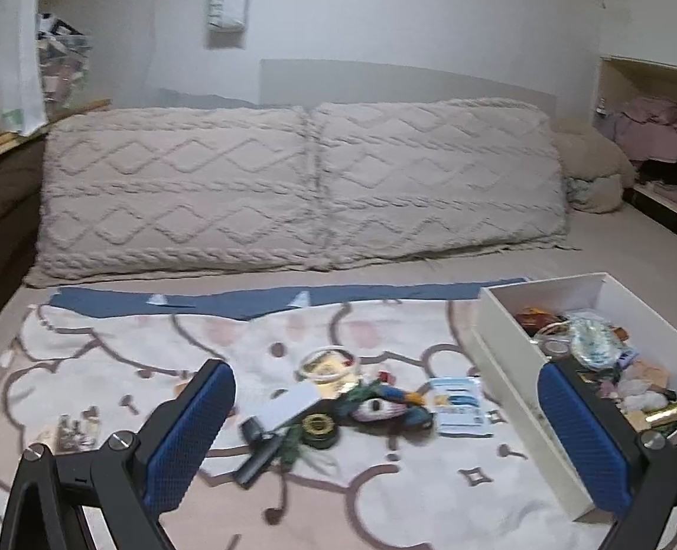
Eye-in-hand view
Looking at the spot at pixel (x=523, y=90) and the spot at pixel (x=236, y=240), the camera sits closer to the spot at pixel (x=236, y=240).
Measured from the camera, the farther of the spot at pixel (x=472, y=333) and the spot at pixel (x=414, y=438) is the spot at pixel (x=472, y=333).
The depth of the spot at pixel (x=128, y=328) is 50 cm.
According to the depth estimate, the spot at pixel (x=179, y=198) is 68 cm from the camera.
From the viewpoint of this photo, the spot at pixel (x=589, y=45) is 104 cm away.
